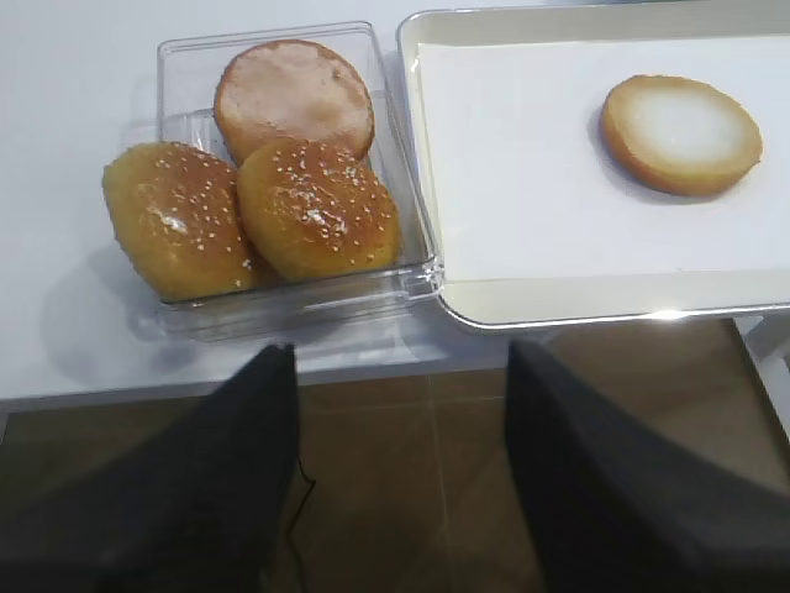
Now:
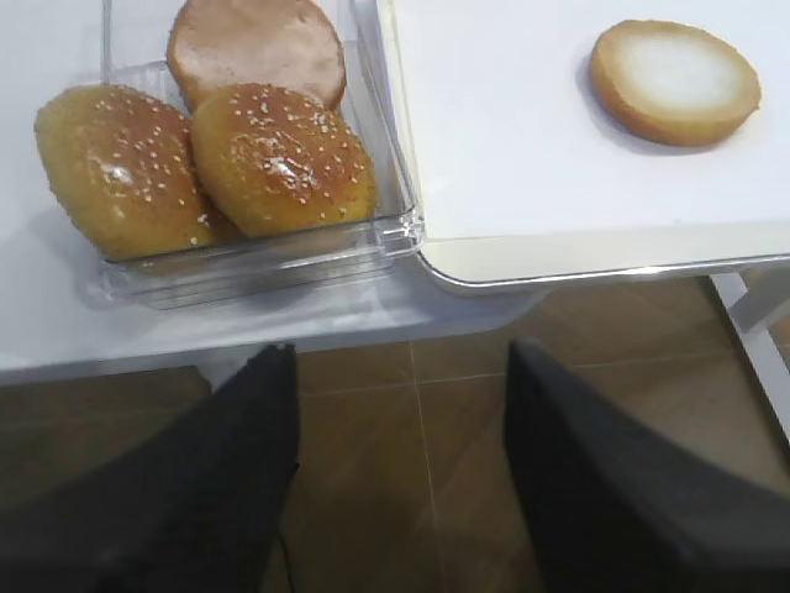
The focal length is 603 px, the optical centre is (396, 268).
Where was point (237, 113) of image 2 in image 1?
[279, 169]
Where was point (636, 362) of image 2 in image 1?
[651, 389]
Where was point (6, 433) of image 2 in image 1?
[35, 443]
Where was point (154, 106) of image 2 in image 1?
[205, 162]
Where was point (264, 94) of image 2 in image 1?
[302, 151]
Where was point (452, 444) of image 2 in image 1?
[466, 465]
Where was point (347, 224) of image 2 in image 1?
[374, 271]
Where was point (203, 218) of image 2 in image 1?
[246, 262]
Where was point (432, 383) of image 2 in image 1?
[448, 405]
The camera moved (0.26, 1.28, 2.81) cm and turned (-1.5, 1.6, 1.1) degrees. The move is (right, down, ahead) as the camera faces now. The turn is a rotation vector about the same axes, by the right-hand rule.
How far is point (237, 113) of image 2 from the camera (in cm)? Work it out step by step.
Match in image 1: (279, 169)
Lens distortion: small
Corrected for the turn = (279, 169) rotated by (1.5, -1.6, -1.1) degrees = (259, 155)
Disparity in y = 155 − 113 = 42 px
Pixels from centre = 155 − 268 = -113 px
Depth = (focal length × move down − pixels from centre × move ahead) ÷ disparity = (603 × 1.28 − (-113) × 2.81) ÷ 42 = (771.84 − (-317.53)) ÷ 42 = 1089.37 ÷ 42 = 25.9 cm
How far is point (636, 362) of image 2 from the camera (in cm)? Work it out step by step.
Match in image 1: (651, 389)
Lens distortion: small
Corrected for the turn = (651, 389) rotated by (1.5, -1.6, -1.1) degrees = (632, 367)
Disparity in y = 367 − 362 = 5 px, too small to triangulate
Estimated depth ≈ 120.3 cm
